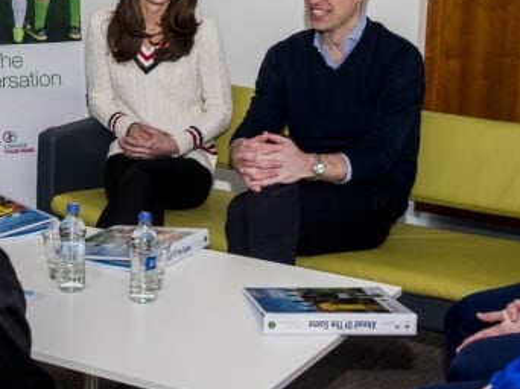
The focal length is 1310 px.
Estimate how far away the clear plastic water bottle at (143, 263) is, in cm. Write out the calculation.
Edge pixels: (144, 211), (143, 302)
Actual size ≈ 21.8 cm
Apparent size = √((144 - 143)² + (302 - 211)²) = 91 px
Distance from the camera = focal length × actual size / apparent size = 1310 × 21.8 / 91 = 313.8 cm
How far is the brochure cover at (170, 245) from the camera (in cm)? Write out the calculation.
Edge pixels: (85, 247), (208, 247)
Actual size ≈ 32.7 cm
Apparent size = 208 - 85 = 123 px
Distance from the camera = focal length × actual size / apparent size = 1310 × 32.7 / 123 = 348.3 cm
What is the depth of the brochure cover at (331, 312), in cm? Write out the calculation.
Edge pixels: (254, 309), (414, 312)
Actual size ≈ 35.9 cm
Apparent size = √((414 - 254)² + (312 - 309)²) = 160 px
Distance from the camera = focal length × actual size / apparent size = 1310 × 35.9 / 160 = 293.9 cm
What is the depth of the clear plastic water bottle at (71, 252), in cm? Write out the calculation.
Edge pixels: (73, 203), (70, 291)
Actual size ≈ 21.6 cm
Apparent size = √((73 - 70)² + (291 - 203)²) = 88 px
Distance from the camera = focal length × actual size / apparent size = 1310 × 21.6 / 88 = 321.5 cm
